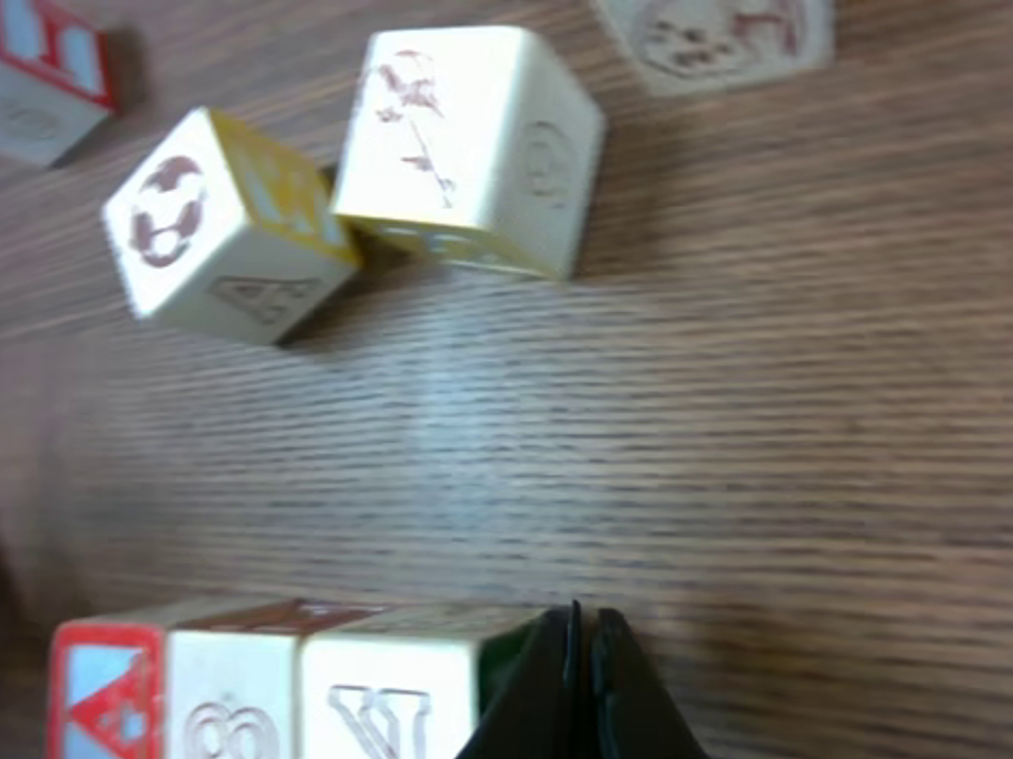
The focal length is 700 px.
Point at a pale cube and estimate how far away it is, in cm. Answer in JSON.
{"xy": [233, 248], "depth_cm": 12.1}
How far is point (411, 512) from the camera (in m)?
0.13
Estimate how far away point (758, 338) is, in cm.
10.9
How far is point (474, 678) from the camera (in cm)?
9.0
